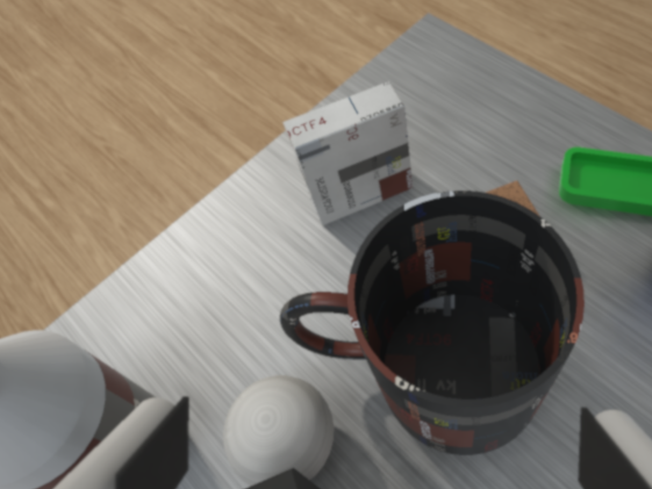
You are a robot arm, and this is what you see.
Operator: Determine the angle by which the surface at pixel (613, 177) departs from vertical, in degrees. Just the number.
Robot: 90
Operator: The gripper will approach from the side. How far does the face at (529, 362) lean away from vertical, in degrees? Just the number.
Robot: 90
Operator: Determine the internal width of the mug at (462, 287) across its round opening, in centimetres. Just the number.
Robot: 9.4
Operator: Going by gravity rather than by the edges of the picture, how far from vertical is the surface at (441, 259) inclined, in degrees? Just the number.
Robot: 2
